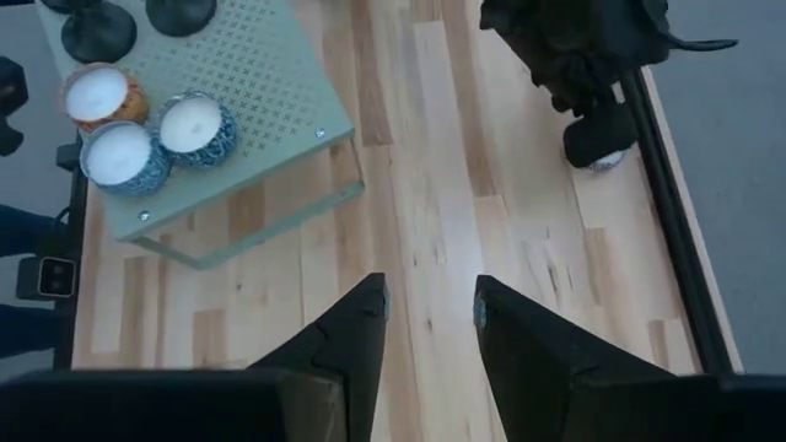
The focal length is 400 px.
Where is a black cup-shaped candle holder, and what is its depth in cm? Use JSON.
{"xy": [181, 17], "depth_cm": 38.5}
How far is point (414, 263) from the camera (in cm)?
48.7
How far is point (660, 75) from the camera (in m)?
1.517
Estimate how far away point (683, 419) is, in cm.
4.0
